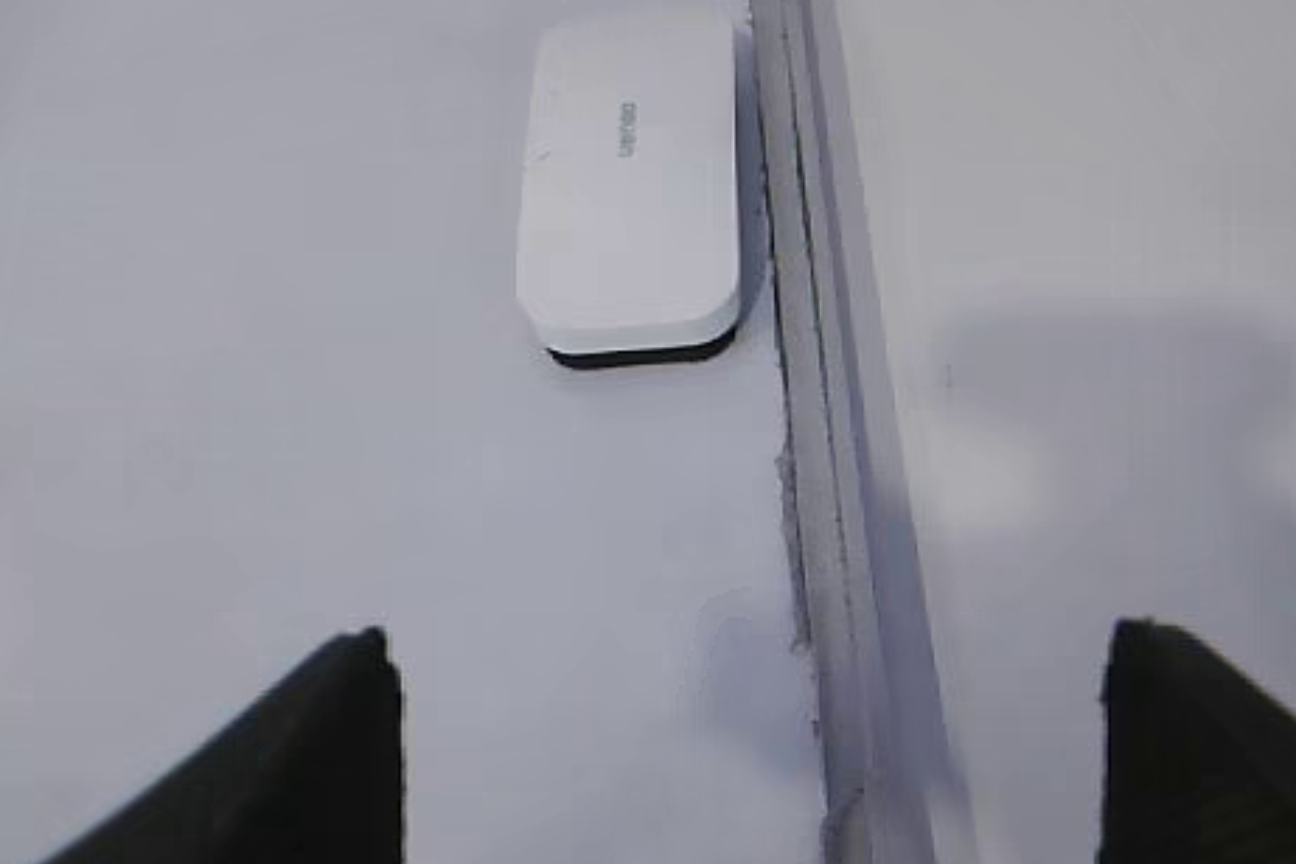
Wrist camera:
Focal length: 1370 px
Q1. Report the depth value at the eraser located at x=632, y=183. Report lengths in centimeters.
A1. 40 cm

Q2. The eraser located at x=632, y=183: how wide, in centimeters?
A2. 6 cm

